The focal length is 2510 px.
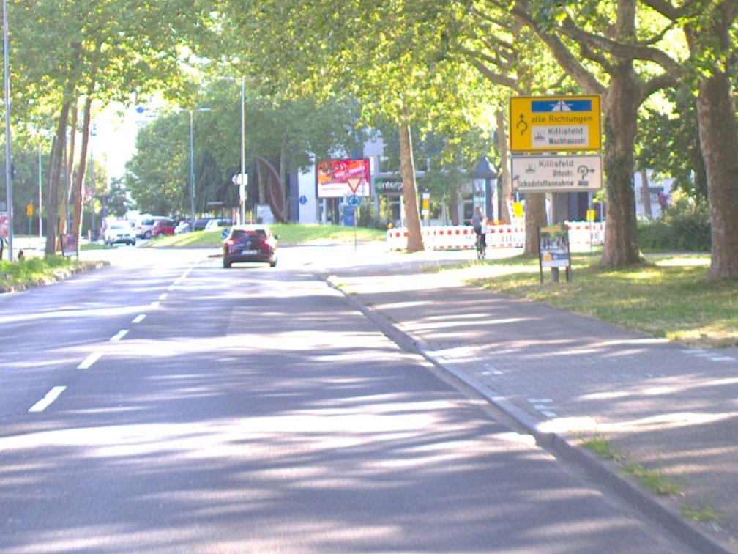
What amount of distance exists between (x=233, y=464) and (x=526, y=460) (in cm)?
209

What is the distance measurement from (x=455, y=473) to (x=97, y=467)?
247 centimetres

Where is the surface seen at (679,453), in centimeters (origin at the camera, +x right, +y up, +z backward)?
(214, -121, -1737)

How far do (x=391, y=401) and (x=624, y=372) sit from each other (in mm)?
4216

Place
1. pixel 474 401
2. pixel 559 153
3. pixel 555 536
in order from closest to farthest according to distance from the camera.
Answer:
pixel 555 536
pixel 474 401
pixel 559 153

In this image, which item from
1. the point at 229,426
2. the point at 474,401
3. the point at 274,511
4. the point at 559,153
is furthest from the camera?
the point at 559,153

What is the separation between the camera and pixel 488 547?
13.0m

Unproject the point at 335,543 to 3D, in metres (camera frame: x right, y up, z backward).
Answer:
(-0.17, -1.38, -13.10)

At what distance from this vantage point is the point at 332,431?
65.5 ft

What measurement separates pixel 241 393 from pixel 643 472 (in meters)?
9.03

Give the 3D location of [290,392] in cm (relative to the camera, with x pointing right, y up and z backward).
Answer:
(-77, -112, -2451)

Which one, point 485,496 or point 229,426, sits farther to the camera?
point 229,426

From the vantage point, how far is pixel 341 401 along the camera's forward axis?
924 inches

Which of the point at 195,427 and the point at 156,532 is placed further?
the point at 195,427

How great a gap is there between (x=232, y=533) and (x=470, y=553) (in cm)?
140

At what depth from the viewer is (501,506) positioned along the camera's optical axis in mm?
14842

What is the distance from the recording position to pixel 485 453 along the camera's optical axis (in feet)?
59.7

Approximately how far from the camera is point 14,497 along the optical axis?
15.4m

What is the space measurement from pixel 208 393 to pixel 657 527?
10.8 metres

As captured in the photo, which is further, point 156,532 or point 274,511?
point 274,511

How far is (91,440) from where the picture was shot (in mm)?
19276

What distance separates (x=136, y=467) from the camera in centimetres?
1730

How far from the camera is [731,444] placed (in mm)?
17945
